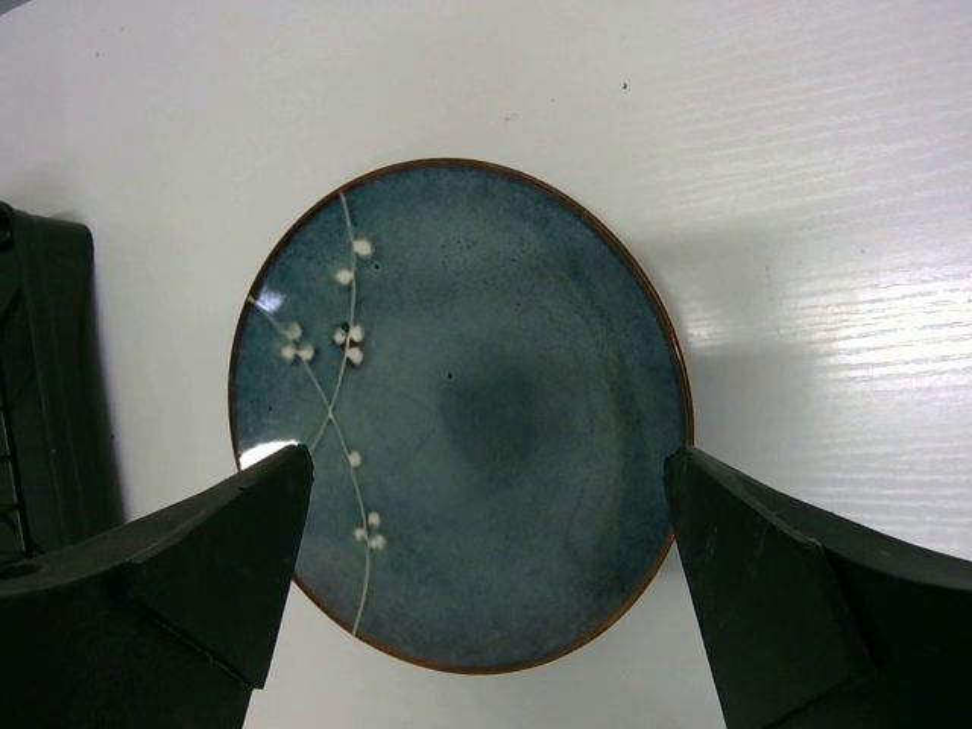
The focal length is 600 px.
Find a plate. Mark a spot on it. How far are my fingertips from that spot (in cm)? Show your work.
Where the fingertips would meet: at (485, 459), depth ≈ 14.9 cm
Plate: at (463, 348), depth ≈ 25.5 cm
Forward = object depth - fingertip depth = 25.5 - 14.9 = 10.6 cm
Right of the fingertips ≈ -1.1 cm
Down from the fingertips ≈ -3.2 cm
Total distance = √(forward² + right² + down²) = √(10.6² + (-1.1)² + (-3.2)²) = 11.1 cm
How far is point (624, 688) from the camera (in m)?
0.246
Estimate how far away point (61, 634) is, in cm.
6.3
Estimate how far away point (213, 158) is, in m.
0.311
